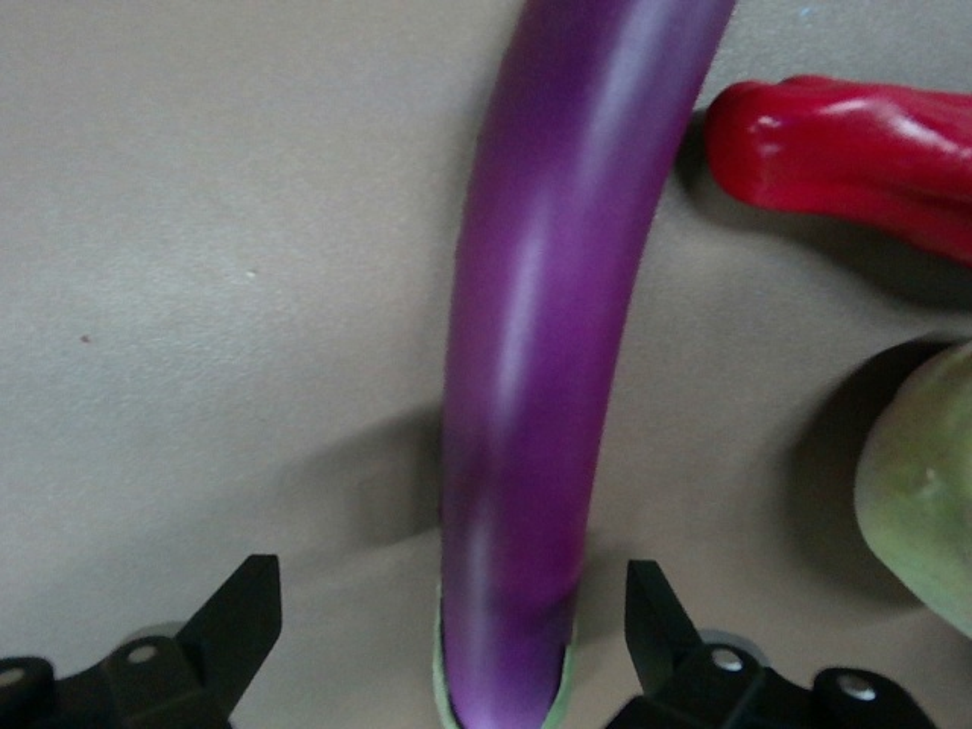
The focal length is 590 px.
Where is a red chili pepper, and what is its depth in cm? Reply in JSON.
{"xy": [875, 155], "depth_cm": 11.8}
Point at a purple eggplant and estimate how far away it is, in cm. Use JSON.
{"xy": [599, 82], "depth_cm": 10.4}
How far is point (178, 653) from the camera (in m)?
0.10
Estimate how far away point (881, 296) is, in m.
0.15
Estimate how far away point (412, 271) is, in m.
0.15
